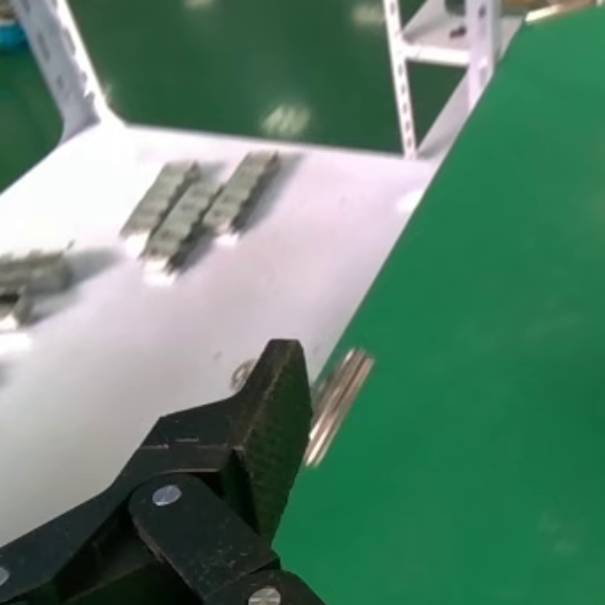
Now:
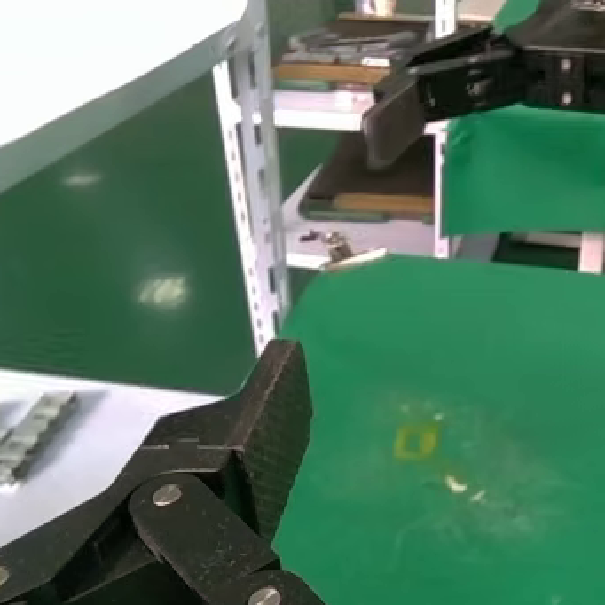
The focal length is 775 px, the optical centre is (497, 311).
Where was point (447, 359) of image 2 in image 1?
out of view
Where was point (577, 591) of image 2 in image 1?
out of view
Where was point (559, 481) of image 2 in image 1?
out of view
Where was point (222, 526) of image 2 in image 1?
on the gripper
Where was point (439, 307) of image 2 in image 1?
out of view
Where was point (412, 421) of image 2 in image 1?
out of view
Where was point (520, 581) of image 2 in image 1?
out of view
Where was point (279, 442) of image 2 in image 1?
on the gripper
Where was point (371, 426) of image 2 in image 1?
out of view
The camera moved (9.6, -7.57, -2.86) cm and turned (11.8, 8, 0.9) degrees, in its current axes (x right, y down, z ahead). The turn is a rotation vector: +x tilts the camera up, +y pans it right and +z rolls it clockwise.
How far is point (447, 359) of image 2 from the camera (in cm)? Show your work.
Same point in image 1: out of view, so can't triangulate
Estimated depth ~ 65.9 cm
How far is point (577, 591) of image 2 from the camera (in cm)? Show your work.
Same point in image 1: out of view, so can't triangulate
Estimated depth ~ 46.9 cm
